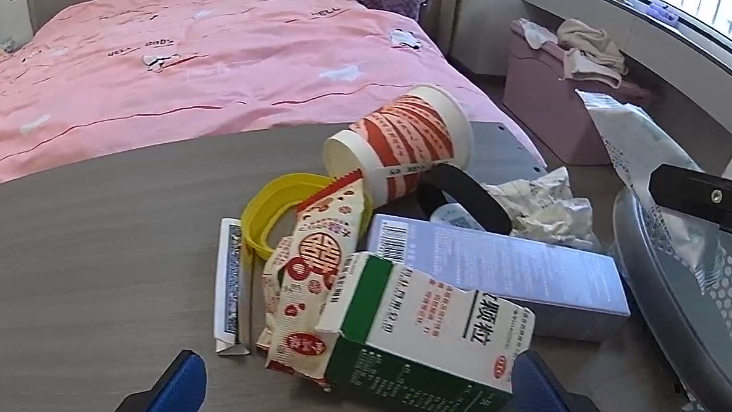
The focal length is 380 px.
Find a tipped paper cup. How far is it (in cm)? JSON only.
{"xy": [400, 140], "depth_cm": 21.8}
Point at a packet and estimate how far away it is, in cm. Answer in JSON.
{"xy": [629, 134], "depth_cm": 13.2}
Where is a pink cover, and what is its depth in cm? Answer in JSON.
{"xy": [209, 60], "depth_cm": 64.8}
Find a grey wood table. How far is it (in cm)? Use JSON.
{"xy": [49, 282], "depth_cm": 19.3}
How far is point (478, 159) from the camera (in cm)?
30.9
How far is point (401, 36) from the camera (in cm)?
82.4
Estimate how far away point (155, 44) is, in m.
0.777
